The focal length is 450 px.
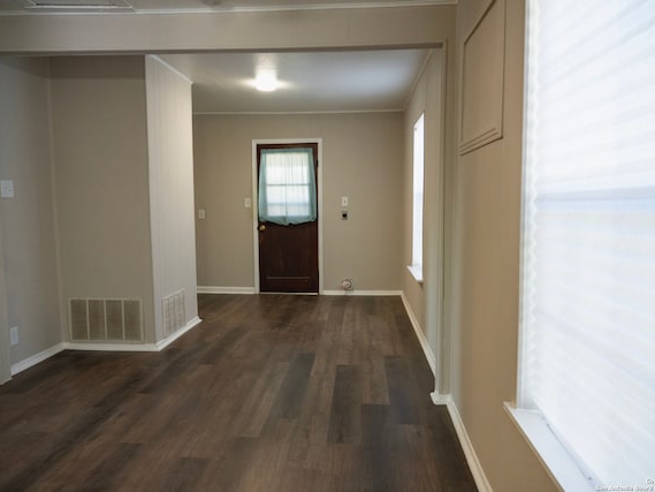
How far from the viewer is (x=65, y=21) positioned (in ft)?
9.50

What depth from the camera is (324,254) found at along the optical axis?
6.30m

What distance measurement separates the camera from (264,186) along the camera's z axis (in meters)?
6.28

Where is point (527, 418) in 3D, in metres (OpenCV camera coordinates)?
(0.65, 0.56, 1.47)

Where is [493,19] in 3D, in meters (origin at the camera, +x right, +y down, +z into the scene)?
(0.68, -0.93, 1.85)

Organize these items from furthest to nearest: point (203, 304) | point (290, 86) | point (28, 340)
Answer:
point (203, 304) → point (290, 86) → point (28, 340)

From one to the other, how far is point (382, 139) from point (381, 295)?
2.11m

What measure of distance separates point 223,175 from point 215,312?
2.07m

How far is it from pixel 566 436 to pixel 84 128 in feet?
12.9

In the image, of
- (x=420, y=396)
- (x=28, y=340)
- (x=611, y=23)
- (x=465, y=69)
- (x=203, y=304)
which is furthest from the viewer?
(x=203, y=304)

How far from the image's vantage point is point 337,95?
519 cm

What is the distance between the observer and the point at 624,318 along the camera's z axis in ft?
3.22

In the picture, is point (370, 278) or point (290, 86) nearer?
point (290, 86)

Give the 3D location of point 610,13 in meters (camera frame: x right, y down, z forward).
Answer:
(0.64, -0.53, 1.03)

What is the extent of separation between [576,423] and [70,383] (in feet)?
10.4

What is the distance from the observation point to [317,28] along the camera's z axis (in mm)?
2764

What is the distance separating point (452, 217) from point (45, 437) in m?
2.58

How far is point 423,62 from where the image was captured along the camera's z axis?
3.97 m

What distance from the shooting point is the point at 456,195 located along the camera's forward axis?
2667 millimetres

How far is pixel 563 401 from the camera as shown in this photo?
1314 millimetres

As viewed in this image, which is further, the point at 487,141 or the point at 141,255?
the point at 141,255

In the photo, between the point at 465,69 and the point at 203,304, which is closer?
the point at 465,69

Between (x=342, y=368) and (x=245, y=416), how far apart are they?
100 centimetres
